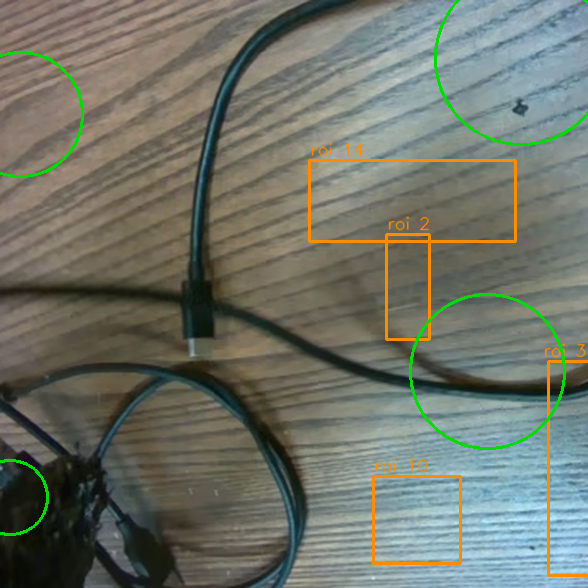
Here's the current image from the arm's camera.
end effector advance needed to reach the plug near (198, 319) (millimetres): 116
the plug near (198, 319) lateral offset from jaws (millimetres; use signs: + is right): -68
